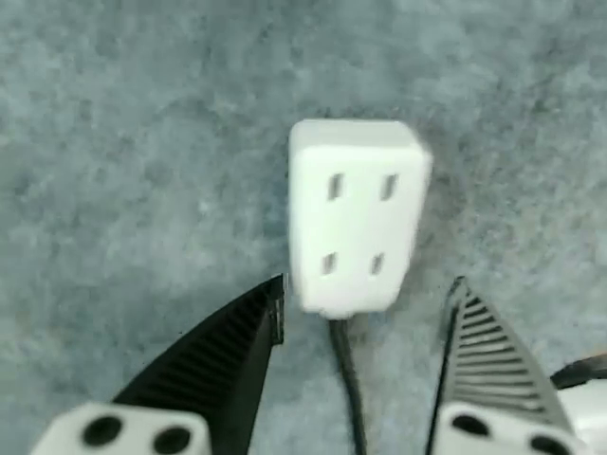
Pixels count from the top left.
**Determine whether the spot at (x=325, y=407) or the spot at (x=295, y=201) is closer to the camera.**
spot at (x=295, y=201)

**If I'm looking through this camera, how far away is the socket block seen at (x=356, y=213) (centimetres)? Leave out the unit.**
10.1

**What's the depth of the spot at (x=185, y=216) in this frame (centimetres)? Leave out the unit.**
11.8

